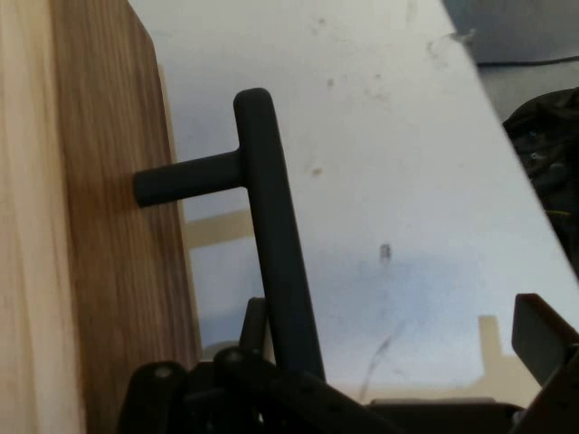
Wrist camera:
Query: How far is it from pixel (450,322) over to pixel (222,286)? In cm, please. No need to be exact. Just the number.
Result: 11
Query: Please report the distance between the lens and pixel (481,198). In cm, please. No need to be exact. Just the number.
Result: 27
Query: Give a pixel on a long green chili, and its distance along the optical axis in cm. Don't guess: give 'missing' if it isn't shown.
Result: missing
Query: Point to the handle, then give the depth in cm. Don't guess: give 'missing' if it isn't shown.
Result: (266,227), 17 cm
